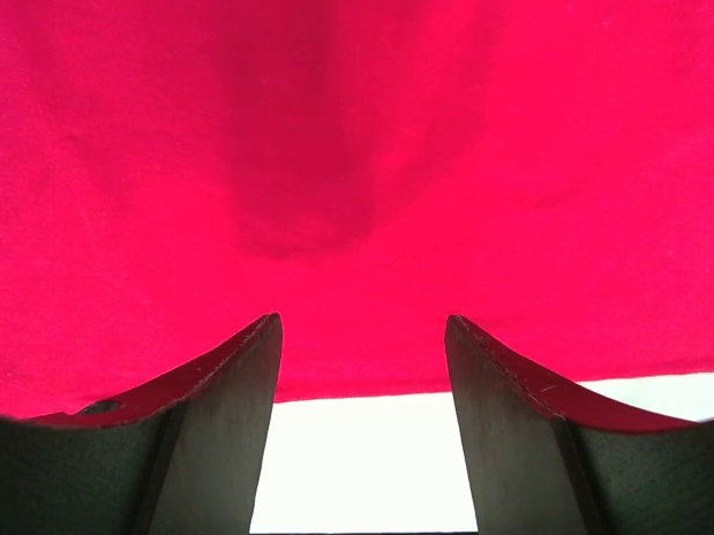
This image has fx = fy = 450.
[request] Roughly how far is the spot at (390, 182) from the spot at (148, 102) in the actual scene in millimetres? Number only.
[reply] 102
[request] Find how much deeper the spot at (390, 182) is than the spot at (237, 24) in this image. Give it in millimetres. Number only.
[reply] 36
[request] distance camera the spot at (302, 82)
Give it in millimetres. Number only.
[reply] 177
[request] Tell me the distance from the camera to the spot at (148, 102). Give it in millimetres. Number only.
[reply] 174
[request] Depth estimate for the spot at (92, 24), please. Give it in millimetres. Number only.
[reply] 160
